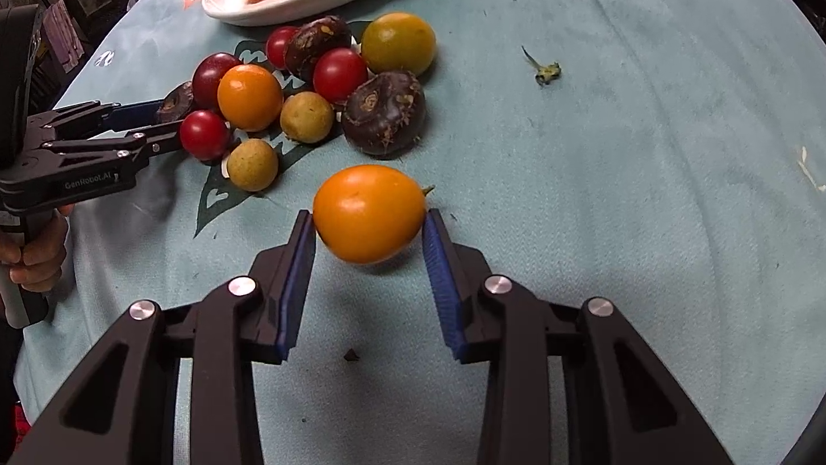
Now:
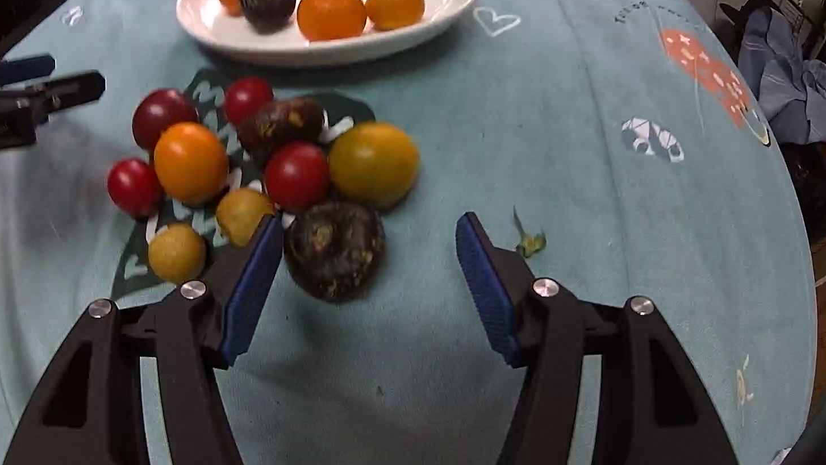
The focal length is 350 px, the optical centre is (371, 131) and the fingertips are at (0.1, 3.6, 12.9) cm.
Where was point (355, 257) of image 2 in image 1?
[399, 100]
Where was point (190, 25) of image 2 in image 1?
[218, 12]
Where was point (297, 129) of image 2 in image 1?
[330, 37]
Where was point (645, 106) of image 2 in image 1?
out of view
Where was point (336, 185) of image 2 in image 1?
[370, 65]
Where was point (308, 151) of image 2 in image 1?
[343, 52]
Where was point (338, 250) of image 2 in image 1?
[384, 101]
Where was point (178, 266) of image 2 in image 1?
[254, 167]
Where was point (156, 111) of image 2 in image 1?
[210, 73]
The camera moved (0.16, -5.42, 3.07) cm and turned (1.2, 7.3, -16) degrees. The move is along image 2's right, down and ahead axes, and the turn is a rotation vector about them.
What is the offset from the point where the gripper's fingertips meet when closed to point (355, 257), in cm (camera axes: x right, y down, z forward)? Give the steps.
Same point in image 1: (399, 100)
Lens distortion: small
Without the rotation = (399, 100) rotated by (-1.2, -7.3, 16) degrees = (361, 110)
Shift in y = 110 - 257 = -147 px
Pixels from centre = 110 - 131 = -21 px
Depth = (focal length × move down - pixels from centre × move ahead) / shift = (350 × (-5.42) - (-21) × 3.07) / (-147) = (-1897 - (-64.47)) / (-147) = -1832.53 / (-147) = 12.5 cm
Right of the camera ≈ -0.6 cm
Down from the camera ≈ 4.7 cm
From the fingertips = (right, down, depth) - fingertips = (-0.6, 4.7, 12.5) - (0.1, 3.6, 12.9) = (-0.7, 1.1, -0.4) cm
Would the fingertips close on that exact spot? yes
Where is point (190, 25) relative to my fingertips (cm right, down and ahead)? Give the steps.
Same point in image 1: (218, 12)
Lens distortion: too large to triangulate
Depth ≈ 21.9 cm
Right of the camera ≈ -13.1 cm
Down from the camera ≈ -7.6 cm
From the fingertips = (right, down, depth) - fingertips = (-13.1, -7.6, 21.9) - (0.1, 3.6, 12.9) = (-13.2, -11.2, 9.0) cm
Would the fingertips close on that exact spot? no
